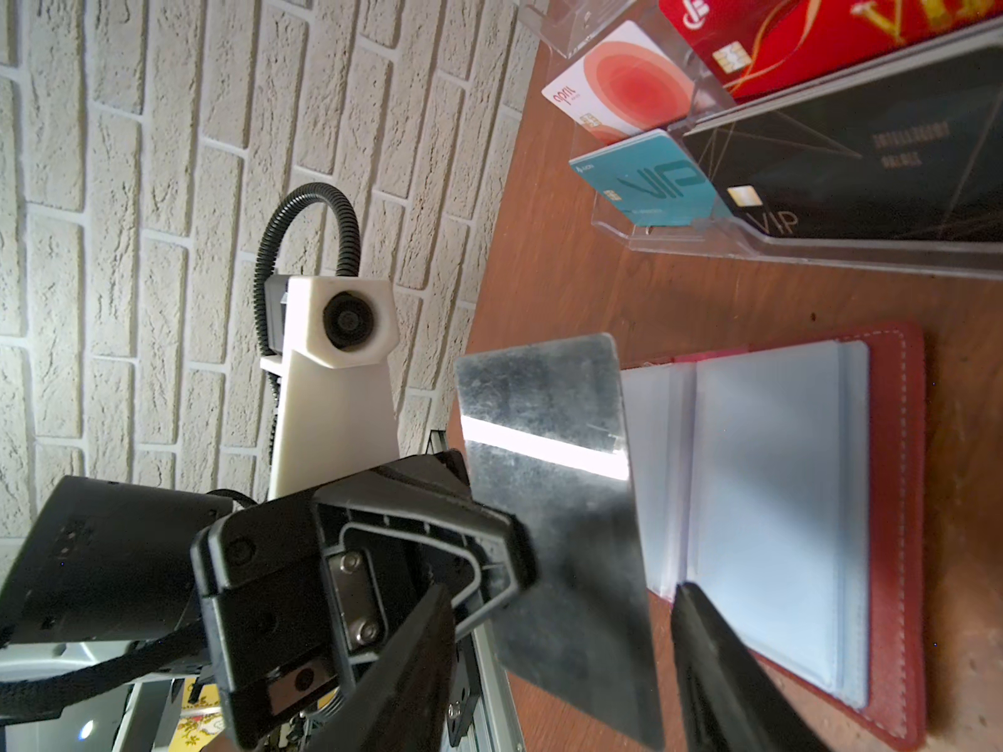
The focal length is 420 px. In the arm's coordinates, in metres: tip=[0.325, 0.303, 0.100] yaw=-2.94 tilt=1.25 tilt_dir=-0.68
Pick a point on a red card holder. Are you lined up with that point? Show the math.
Red card holder: at (893, 714)
Going straight down, the gripper lands at: (592, 605)
Error right in the picture ≈ 0.020 m
Error up in the picture ≈ -0.025 m
Picture right, in the arm's axes = (cos(yaw), sin(yaw)) = (cos(-2.94), sin(-2.94)) = (-0.980, -0.200)
Picture up, in the arm's axes = (-sin(yaw), cos(yaw)) = (0.200, -0.980)
Move = error right × picture right + error up × picture up = 0.020 × (-0.980, -0.200) + (-0.025) × (0.200, -0.980) = (-0.025, 0.021) m
New position = tip + move = (0.325, 0.303) + (-0.025, 0.021) = (0.300, 0.324) m
Length of the move = √((-0.025)² + 0.021²) = 0.033 m
Lined up (within 0.02 m)? 0.033 ≥ 0.02, so no
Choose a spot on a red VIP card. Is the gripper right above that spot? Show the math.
Red VIP card: at (768, 45)
Going straight down, the gripper lands at: (592, 605)
Error right in the picture ≈ 0.048 m
Error up in the picture ≈ 0.137 m
Picture right, in the arm's axes = (cos(yaw), sin(yaw)) = (cos(-2.94), sin(-2.94)) = (-0.980, -0.200)
Picture up, in the arm's axes = (-sin(yaw), cos(yaw)) = (0.200, -0.980)
Move = error right × picture right + error up × picture up = 0.048 × (-0.980, -0.200) + 0.137 × (0.200, -0.980) = (-0.020, -0.144) m
New position = tip + move = (0.325, 0.303) + (-0.020, -0.144) = (0.305, 0.159) m
Length of the move = √((-0.020)² + (-0.144)²) = 0.145 m
Lined up (within 0.02 m)? 0.145 ≥ 0.02, so no
